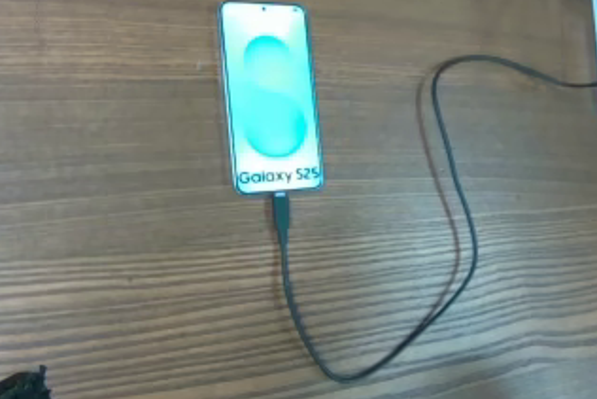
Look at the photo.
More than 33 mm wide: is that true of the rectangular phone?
yes

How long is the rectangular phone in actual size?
144 mm

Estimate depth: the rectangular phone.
468 mm

